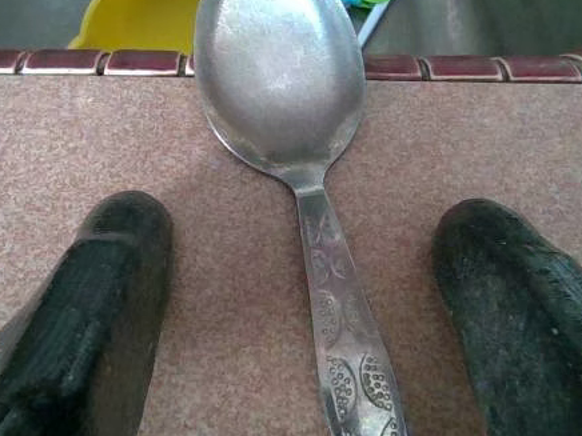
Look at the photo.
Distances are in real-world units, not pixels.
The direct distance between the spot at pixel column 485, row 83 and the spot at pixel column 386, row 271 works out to 0.053 meters.
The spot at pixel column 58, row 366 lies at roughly 0.058 meters from the camera.
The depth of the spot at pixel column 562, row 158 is 0.115 meters.
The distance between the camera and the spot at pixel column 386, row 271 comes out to 0.103 meters.
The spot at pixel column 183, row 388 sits 0.091 meters from the camera.
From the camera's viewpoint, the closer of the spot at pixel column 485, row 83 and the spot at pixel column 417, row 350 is the spot at pixel column 417, row 350.
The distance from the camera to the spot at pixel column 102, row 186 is 0.108 meters.
